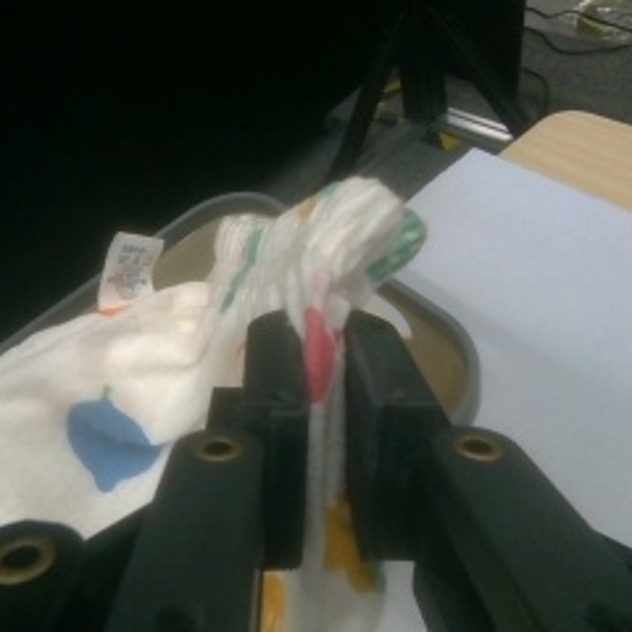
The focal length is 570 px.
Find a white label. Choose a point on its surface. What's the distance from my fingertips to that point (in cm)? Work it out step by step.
Where the fingertips would meet: pixel (310, 349), depth: about 11.2 cm
White label: pixel (132, 269), depth: about 18.1 cm
Forward = object depth - fingertip depth = 18.1 - 11.2 = 6.9 cm
Right of the fingertips: about -5.0 cm
Down from the fingertips: about -2.1 cm
Distance = sqrt(forward^2 + right^2 + down^2) = sqrt(6.9^2 + (-5.0)^2 + (-2.1)^2) = 8.8 cm
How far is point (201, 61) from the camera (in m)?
1.133
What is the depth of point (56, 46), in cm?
92.8
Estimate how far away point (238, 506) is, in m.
0.061
